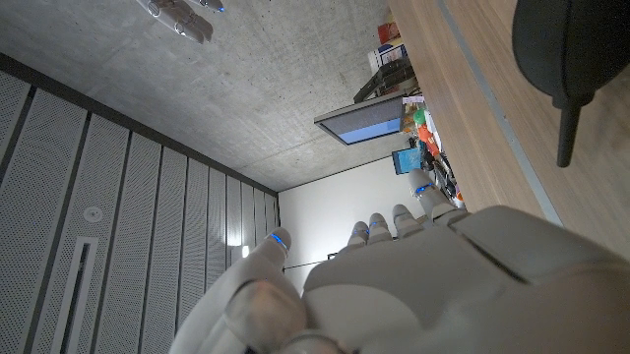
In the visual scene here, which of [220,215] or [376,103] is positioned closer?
[376,103]

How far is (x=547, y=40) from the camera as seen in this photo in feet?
0.353

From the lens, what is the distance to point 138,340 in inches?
44.57

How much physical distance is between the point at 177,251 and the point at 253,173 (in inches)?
40.32

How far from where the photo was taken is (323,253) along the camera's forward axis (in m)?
2.375

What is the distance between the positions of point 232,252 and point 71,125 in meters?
1.224

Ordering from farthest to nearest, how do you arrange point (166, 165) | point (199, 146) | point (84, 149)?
point (199, 146), point (166, 165), point (84, 149)

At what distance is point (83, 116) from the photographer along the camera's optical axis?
1157 mm

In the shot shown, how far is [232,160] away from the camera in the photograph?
2013 millimetres

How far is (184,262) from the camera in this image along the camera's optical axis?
1.472 m

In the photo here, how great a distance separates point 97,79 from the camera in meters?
1.112

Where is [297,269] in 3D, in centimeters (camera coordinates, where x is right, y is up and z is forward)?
(-20.3, -83.6, 241.7)

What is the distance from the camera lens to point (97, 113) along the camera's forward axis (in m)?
1.223

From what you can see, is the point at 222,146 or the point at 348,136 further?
the point at 222,146

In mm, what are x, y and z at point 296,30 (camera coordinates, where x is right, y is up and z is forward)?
(-93, 700, 1057)

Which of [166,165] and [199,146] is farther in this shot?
[199,146]

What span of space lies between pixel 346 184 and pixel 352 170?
0.168 m

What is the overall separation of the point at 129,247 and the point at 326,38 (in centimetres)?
147.6

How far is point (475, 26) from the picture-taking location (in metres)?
0.252

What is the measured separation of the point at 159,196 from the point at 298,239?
1.460 metres

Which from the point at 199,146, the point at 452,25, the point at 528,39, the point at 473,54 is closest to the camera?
the point at 528,39

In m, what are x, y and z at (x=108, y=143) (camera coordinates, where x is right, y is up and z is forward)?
(-1.173, 0.234, 1.234)

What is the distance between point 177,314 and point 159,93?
3.979ft
